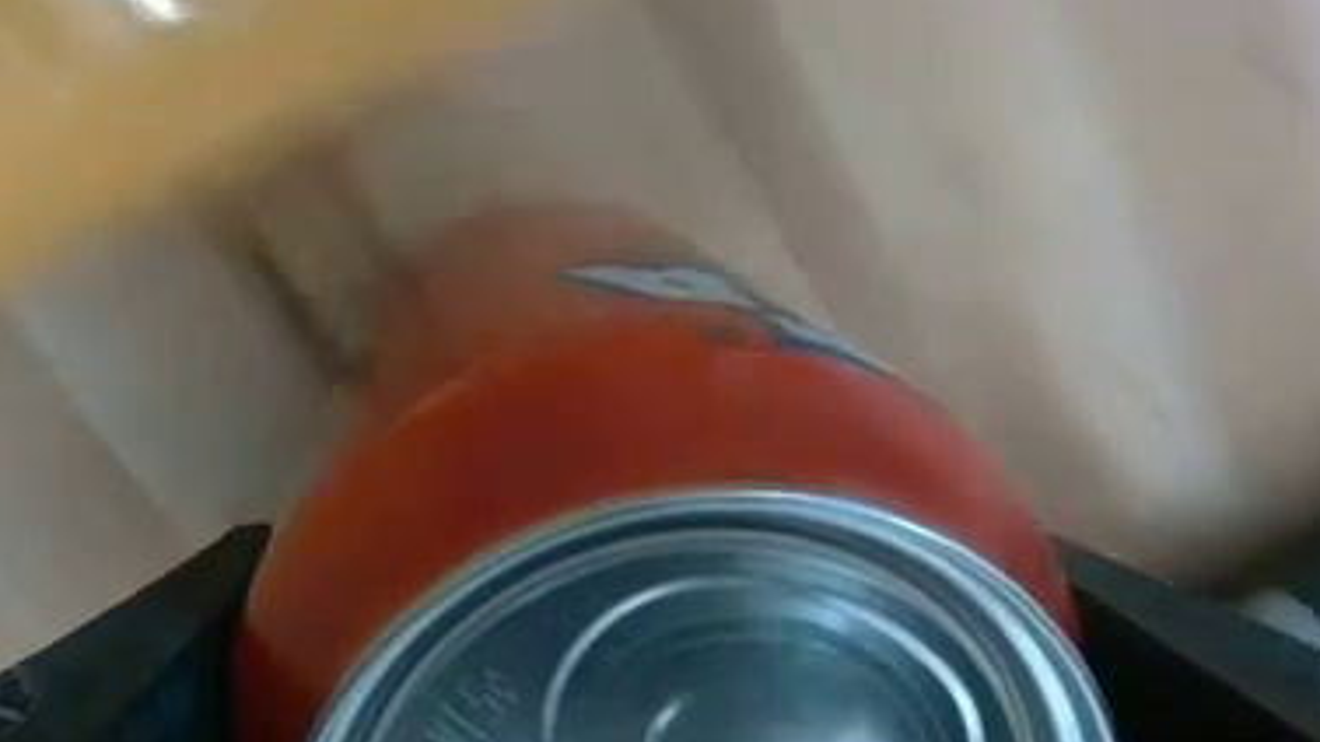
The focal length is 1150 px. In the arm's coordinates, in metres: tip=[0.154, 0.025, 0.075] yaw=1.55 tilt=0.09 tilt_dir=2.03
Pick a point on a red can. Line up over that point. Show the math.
Red can: at (645, 519)
Spot straight below the gripper: (663, 592)
Gap right in the picture ≈ -0.007 m
Gap up in the picture ≈ 0.024 m
Picture right, in the arm's axes = (cos(yaw), sin(yaw)) = (cos(1.55), sin(1.55)) = (0.021, 1.000)
Picture up, in the arm's axes = (-sin(yaw), cos(yaw)) = (-1.000, 0.021)
Move = gap right * picture right + gap up * picture up = -0.007 * (0.021, 1.000) + 0.024 * (-1.000, 0.021) = (-0.024, -0.006) m
Goal = tip + move = (0.154, 0.025) + (-0.024, -0.006) = (0.130, 0.019) m
Distance to move = sqrt((-0.024)^2 + (-0.006)^2) = 0.025 m
Lined up before the move (within 0.02 m)? 0.025 >= 0.02, so no
